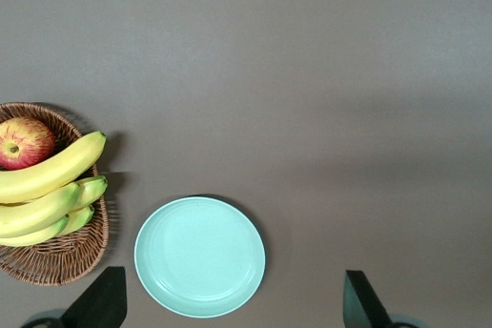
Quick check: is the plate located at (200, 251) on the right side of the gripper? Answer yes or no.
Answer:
No
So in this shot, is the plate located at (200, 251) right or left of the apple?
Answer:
Right
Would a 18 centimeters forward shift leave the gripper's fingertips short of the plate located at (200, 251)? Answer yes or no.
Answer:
Yes
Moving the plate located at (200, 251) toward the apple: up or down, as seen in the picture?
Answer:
Up
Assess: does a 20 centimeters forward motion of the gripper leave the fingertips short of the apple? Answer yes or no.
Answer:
Yes
